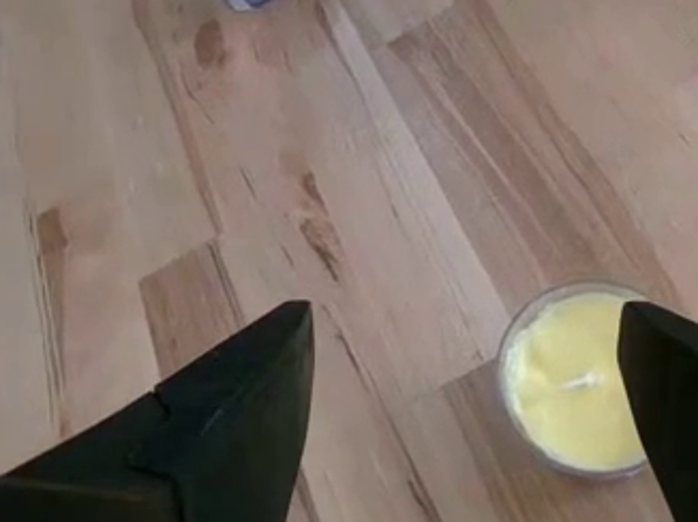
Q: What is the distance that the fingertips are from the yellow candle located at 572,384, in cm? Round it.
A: About 9 centimetres.
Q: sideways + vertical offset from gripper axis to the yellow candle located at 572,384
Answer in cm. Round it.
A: Right: 3 centimetres, down: 6 centimetres.
